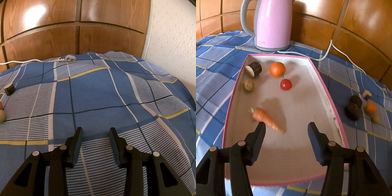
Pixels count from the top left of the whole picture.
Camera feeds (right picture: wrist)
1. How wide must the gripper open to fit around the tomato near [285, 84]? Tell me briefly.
About 2.6 cm.
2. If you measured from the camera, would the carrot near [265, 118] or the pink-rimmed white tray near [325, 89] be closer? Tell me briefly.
The nearer one is the carrot.
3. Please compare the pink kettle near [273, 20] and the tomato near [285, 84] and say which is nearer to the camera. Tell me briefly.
The tomato is closer to the camera.
